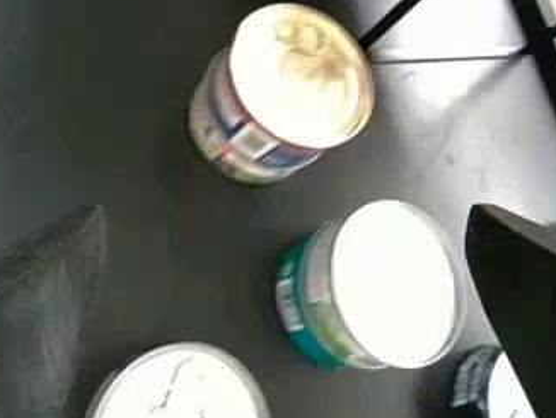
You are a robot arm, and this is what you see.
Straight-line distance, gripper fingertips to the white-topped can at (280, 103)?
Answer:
0.186 m
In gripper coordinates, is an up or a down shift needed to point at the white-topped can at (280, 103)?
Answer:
down
